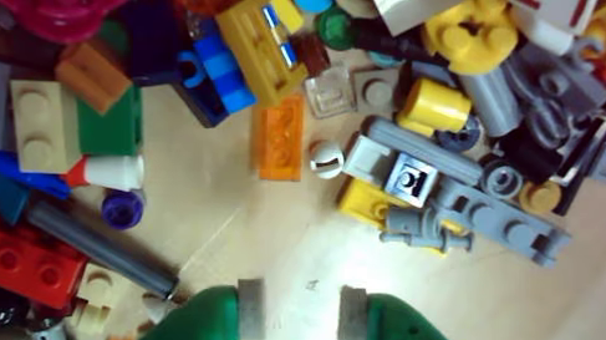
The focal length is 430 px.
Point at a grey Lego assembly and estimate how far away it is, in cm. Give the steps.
Position in the image: (462, 204)
Opposite edges: (436, 191), (559, 251)
Span in pixels = √((559 - 436)² + (251 - 191)²) = 137 px
Real span ≈ 3.2 cm
Depth = focal length · real span / span in pixels = 430 · 3.2 / 137 = 10.0 cm
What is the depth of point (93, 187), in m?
0.11
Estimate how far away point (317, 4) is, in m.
0.09
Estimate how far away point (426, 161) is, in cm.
9.9
